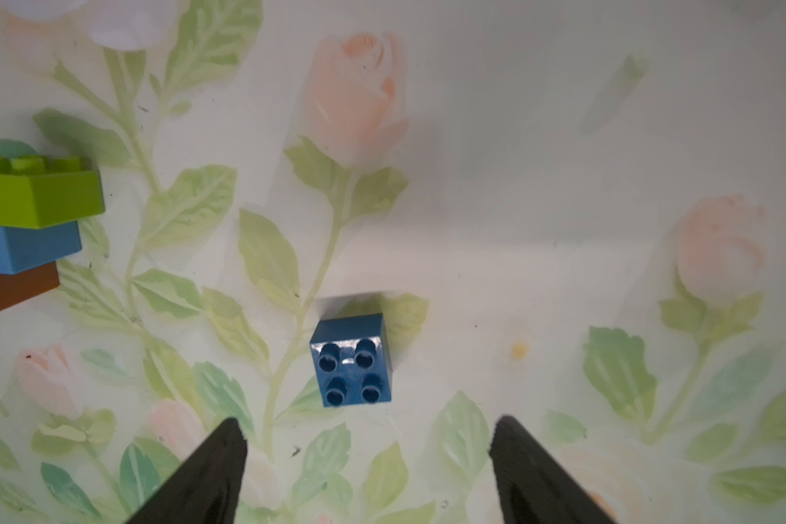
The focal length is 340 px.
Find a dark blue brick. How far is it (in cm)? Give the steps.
Location: (353, 365)
Opposite edges: (313, 364), (389, 357)
Span in the image = sqrt((389 - 313)**2 + (364 - 357)**2) = 76 px
Real span ~ 3.3 cm
Distance from the camera = focal length * real span / span in the image = 340 * 3.3 / 76 = 14.8 cm
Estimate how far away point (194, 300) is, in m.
0.17
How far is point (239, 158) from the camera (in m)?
0.15
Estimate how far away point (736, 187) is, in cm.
13.3
